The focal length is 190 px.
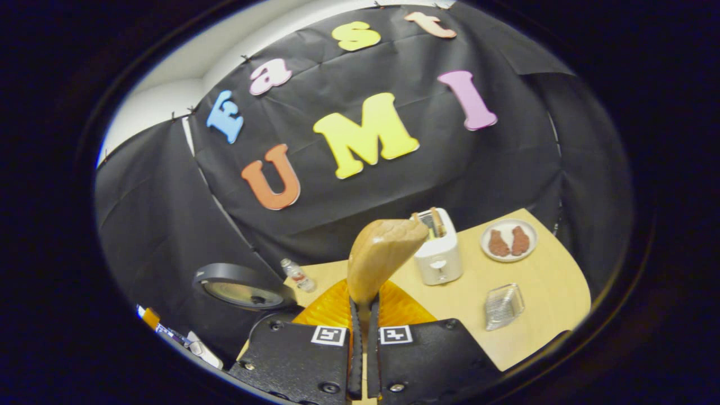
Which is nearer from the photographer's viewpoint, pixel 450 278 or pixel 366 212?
pixel 450 278

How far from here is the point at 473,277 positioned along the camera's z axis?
0.415 m

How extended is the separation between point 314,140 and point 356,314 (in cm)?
77.2

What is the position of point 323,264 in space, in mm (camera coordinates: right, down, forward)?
(-185, 329, 850)

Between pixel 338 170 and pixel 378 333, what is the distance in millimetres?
739

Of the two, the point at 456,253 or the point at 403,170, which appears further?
the point at 403,170

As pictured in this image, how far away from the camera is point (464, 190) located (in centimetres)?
68.5

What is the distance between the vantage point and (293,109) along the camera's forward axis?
2.203ft

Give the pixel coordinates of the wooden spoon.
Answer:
(379, 259)

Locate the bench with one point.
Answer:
(540, 315)

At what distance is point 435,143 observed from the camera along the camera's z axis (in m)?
0.638

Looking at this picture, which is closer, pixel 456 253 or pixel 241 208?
pixel 456 253

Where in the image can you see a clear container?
(503, 304)

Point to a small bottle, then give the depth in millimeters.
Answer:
(296, 275), 611 millimeters

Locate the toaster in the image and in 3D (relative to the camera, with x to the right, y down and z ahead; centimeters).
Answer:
(438, 253), at (19.5, 13.4, 40.8)

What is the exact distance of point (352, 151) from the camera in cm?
71.9

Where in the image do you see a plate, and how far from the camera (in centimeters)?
(509, 241), 43.5 centimeters

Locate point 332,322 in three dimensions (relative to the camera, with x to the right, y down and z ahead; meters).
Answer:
(-0.014, 0.069, 0.076)

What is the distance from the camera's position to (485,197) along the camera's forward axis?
67.7 cm

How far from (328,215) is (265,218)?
0.355 meters

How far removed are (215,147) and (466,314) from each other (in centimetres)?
127.7

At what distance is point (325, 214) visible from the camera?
82.4 cm

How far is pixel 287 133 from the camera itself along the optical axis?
0.713 m
